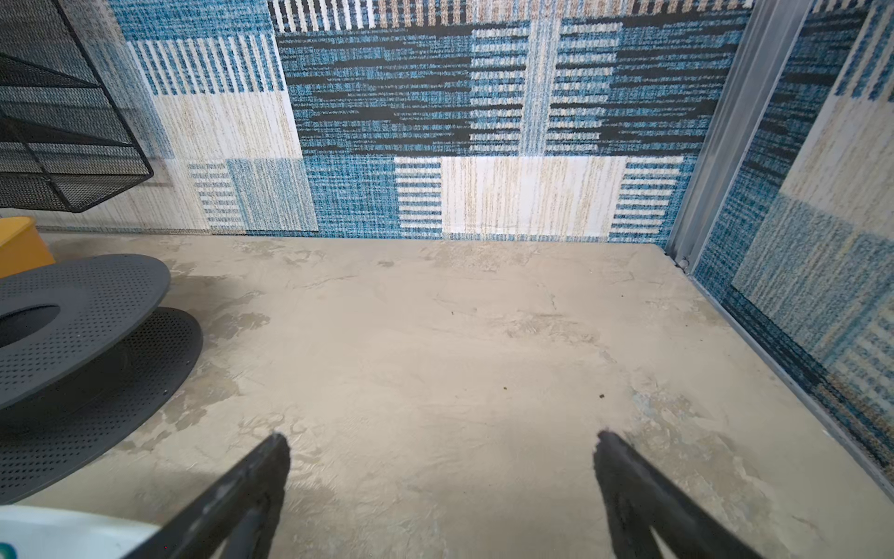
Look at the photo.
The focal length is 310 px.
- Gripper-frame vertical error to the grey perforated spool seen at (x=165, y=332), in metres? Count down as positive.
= 0.101
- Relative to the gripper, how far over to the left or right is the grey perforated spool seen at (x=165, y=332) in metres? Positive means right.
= -0.272
